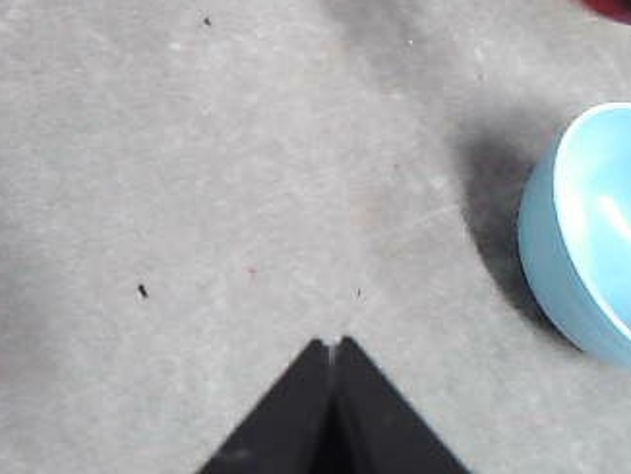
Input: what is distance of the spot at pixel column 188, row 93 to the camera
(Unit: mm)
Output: 352
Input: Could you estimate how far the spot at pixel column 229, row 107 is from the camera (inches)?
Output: 14.1
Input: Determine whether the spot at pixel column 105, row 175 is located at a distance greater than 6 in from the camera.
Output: Yep.
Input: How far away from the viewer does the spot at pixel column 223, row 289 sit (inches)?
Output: 13.0
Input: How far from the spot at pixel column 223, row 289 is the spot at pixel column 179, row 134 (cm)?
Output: 6.4
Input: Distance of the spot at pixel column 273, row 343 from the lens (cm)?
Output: 33.3
